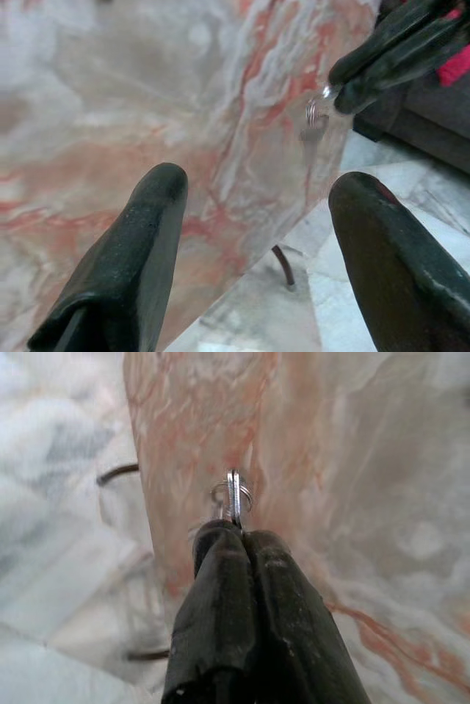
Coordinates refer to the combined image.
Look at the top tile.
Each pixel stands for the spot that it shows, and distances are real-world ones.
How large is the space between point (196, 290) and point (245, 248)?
0.12 m

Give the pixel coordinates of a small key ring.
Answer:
(317, 113)

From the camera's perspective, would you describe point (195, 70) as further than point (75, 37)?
Yes

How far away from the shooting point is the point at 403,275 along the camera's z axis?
62mm

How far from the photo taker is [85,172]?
9.73 inches

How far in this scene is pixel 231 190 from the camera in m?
0.43

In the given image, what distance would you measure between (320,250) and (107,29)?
842mm

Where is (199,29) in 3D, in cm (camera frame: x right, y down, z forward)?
(-3.1, -13.3, 26.0)

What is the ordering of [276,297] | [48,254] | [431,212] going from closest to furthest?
[48,254] < [276,297] < [431,212]

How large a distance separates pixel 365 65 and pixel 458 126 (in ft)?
3.12

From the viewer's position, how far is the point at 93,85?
0.22 meters

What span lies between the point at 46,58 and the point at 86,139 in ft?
0.21

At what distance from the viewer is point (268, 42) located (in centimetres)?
33.1

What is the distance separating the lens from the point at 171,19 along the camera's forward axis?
236mm

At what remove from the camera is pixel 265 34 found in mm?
322

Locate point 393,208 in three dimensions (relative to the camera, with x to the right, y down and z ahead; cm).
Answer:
(4.1, 0.7, 7.6)

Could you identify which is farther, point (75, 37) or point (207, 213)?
point (207, 213)

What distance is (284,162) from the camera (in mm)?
499
